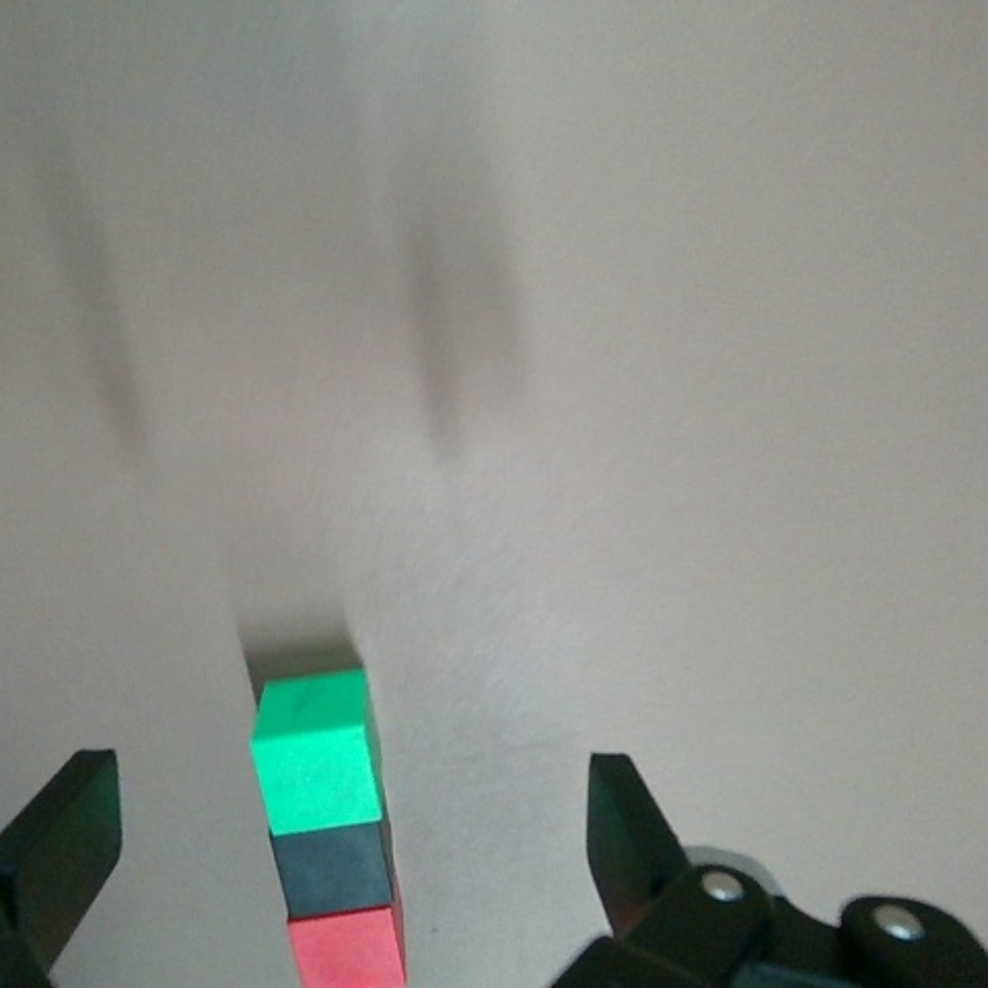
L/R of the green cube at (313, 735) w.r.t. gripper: left
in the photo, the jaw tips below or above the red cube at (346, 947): above
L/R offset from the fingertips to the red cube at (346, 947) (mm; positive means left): +7
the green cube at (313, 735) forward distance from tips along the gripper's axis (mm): 57
